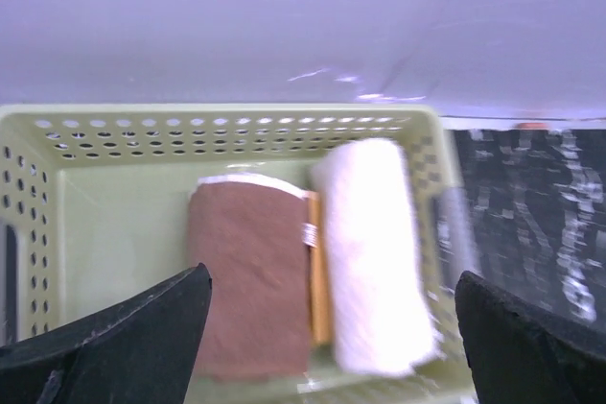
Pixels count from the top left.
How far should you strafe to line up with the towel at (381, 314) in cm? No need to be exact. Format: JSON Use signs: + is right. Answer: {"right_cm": 3}
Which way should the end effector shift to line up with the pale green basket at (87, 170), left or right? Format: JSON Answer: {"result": "left"}
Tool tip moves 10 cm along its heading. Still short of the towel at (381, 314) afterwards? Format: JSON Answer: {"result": false}
